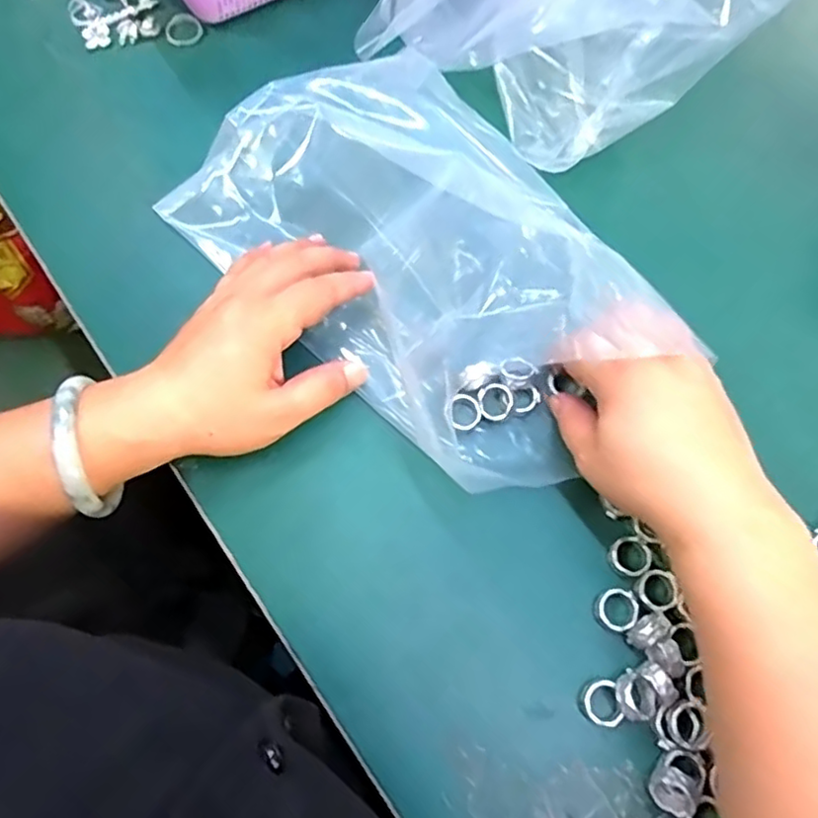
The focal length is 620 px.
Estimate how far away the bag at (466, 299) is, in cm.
34.6
